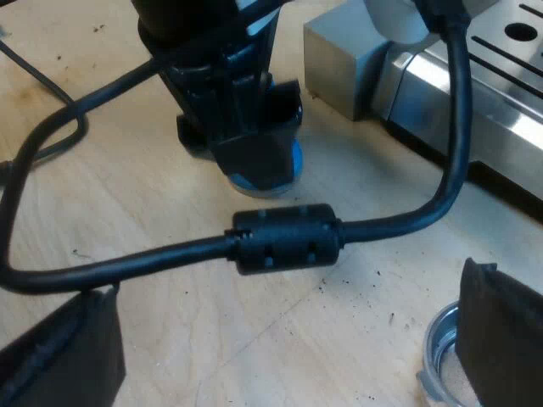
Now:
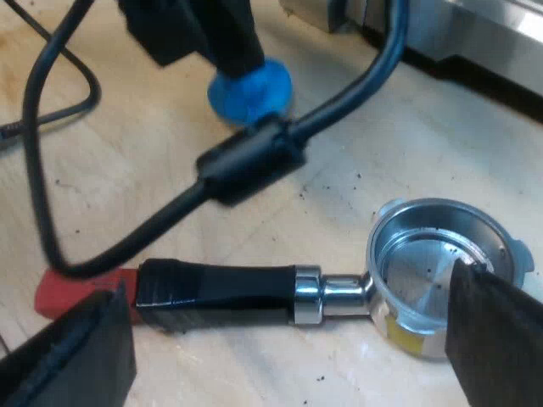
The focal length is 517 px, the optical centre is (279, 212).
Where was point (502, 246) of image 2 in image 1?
hidden
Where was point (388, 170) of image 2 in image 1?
[407, 270]
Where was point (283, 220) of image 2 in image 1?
[302, 313]
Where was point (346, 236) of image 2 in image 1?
[365, 337]
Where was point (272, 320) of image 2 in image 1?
out of view
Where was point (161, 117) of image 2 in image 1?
[183, 190]
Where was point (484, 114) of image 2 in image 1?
[503, 221]
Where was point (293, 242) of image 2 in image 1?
[311, 338]
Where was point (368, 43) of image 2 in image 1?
[390, 135]
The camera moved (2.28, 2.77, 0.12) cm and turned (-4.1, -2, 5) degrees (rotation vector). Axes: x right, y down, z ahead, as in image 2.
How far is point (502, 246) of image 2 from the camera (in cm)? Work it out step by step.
In image 1: hidden, so can't triangulate
Depth ≈ 21.2 cm
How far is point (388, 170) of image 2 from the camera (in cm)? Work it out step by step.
In image 1: (407, 270)
Lens distortion: small
With the camera's turn undone = (407, 270) rotated by (4.1, 2, -5) degrees = (429, 221)
Disparity in y = 221 - 170 = 51 px
Pixels from centre = 221 - 212 = 9 px
Depth = (focal length · move down - pixels from centre · move ahead) / disparity = (517 · 2.77 - 9 · 0.12) / 51 = (1432.09 - 1.08) / 51 = 1431.01 / 51 = 28.1 cm
